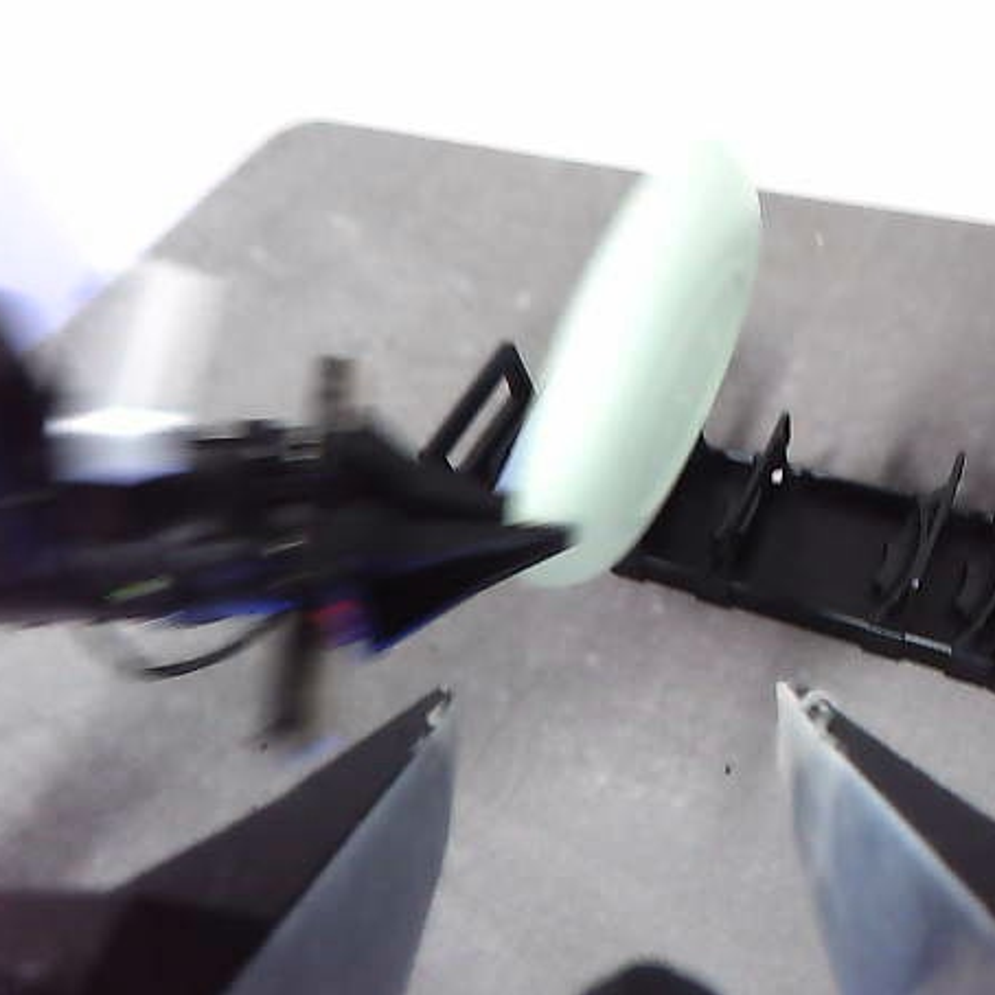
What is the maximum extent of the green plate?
Approximately 0.213 m.
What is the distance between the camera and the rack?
Approximately 0.629 m.
